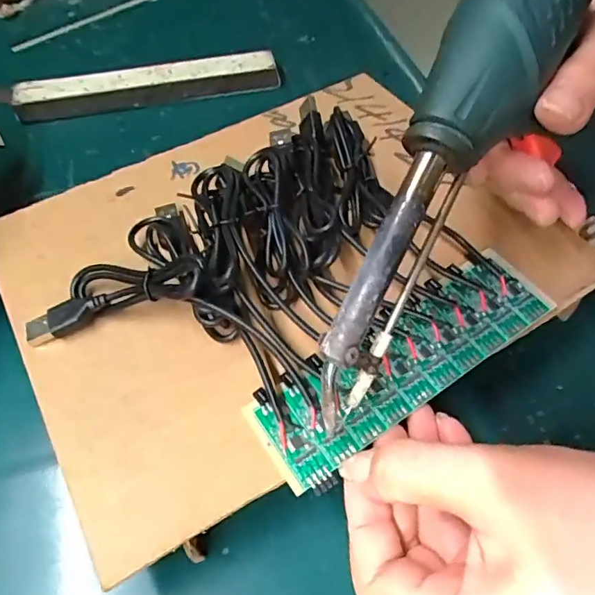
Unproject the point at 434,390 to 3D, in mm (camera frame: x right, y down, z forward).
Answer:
(57, 38, 214)

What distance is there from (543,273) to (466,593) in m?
0.154

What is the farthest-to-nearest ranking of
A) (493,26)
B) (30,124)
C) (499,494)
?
(30,124)
(493,26)
(499,494)

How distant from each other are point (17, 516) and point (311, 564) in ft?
0.433

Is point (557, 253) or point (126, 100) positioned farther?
point (126, 100)

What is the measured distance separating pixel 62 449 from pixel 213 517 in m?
0.069

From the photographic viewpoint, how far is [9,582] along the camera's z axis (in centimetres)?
21.5

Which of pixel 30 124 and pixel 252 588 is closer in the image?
pixel 252 588

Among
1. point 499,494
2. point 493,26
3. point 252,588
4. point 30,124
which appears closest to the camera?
point 499,494

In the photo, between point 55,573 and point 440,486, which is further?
point 55,573

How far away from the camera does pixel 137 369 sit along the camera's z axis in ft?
0.755

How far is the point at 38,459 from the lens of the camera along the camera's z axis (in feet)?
0.802

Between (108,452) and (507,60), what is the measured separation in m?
0.208

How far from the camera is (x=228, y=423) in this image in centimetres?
21.4

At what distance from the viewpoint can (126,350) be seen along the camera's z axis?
235mm

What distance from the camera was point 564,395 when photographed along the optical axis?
247 millimetres

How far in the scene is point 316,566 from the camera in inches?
8.41

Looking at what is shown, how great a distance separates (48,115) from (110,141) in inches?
2.23

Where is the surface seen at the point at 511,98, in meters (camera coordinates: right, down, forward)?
(0.074, -0.069, 0.180)

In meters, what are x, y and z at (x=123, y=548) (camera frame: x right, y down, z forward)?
(-0.062, 0.090, 0.186)

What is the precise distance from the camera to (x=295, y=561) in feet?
0.705

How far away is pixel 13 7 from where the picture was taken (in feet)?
1.620
